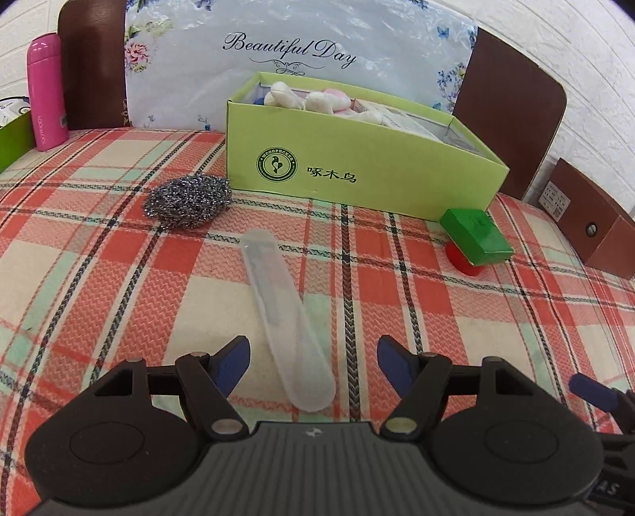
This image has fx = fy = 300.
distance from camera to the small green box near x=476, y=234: 242 mm
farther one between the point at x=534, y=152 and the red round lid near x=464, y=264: The point at x=534, y=152
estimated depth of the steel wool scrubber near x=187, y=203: 199 mm
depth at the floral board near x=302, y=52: 304 mm
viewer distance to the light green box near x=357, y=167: 255 mm
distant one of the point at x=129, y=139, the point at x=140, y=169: The point at x=129, y=139
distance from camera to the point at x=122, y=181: 253 mm
